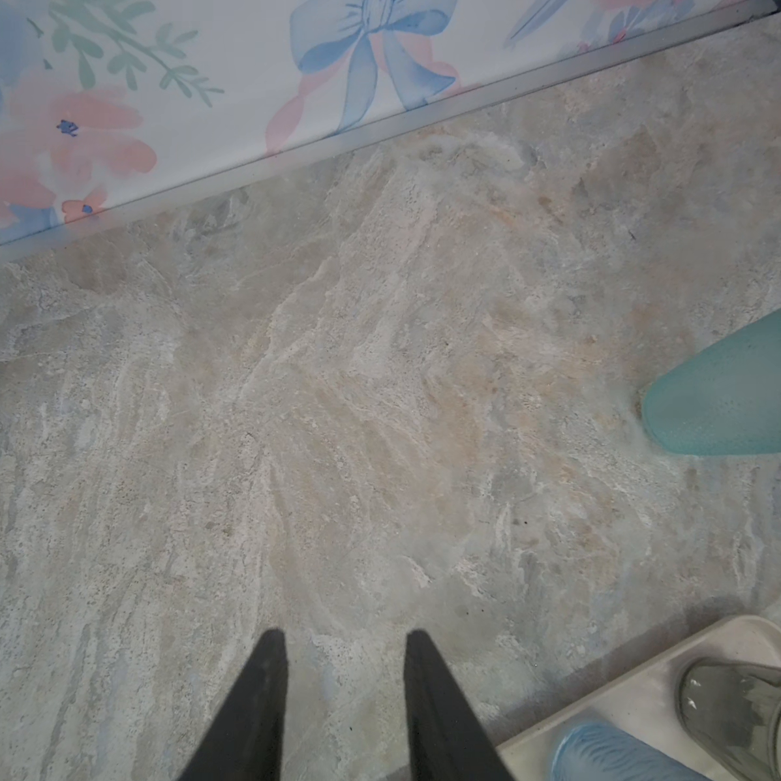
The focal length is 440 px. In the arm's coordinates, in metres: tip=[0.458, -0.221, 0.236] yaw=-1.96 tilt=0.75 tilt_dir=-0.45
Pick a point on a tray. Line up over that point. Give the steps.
Tray: pixel (631, 703)
Where the gripper would land: (333, 569)
Offset right in the picture ≈ 0.204 m
Offset up in the picture ≈ -0.083 m
Picture right, in the arm's axes = (cos(yaw), sin(yaw)) = (cos(-1.96), sin(-1.96)) = (-0.379, -0.925)
Picture up, in the arm's axes = (-sin(yaw), cos(yaw)) = (0.925, -0.379)
Move = offset right · picture right + offset up · picture up = 0.204 · (-0.379, -0.925) + (-0.083) · (0.925, -0.379) = (-0.154, -0.157) m
Target = tip + move = (0.458, -0.221) + (-0.154, -0.157) = (0.304, -0.378) m
Length of the move = √((-0.154)² + (-0.157)²) = 0.220 m
Lined up to begin with (within 0.02 m)? 0.220 ≥ 0.02, so no
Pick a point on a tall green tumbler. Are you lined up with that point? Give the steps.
Tall green tumbler: pixel (761, 395)
Where the gripper would land: (333, 569)
Offset right in the picture ≈ 0.245 m
Offset up in the picture ≈ 0.092 m
Picture right, in the arm's axes = (cos(yaw), sin(yaw)) = (cos(-1.96), sin(-1.96)) = (-0.379, -0.925)
Picture up, in the arm's axes = (-sin(yaw), cos(yaw)) = (0.925, -0.379)
Move = offset right · picture right + offset up · picture up = 0.245 · (-0.379, -0.925) + 0.092 · (0.925, -0.379) = (-0.008, -0.261) m
Target = tip + move = (0.458, -0.221) + (-0.008, -0.261) = (0.450, -0.482) m
Length of the move = √((-0.008)² + (-0.261)²) = 0.261 m
Lined up (within 0.02 m)? 0.261 ≥ 0.02, so no
